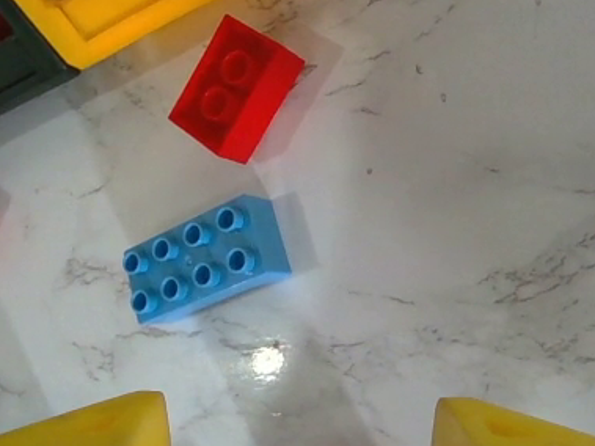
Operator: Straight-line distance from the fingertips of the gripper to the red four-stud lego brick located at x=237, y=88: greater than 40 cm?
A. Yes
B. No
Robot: B
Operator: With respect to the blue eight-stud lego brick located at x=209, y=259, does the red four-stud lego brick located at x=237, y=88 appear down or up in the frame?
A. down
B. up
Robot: B
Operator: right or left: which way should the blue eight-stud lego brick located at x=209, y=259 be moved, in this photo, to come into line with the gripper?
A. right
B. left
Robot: A
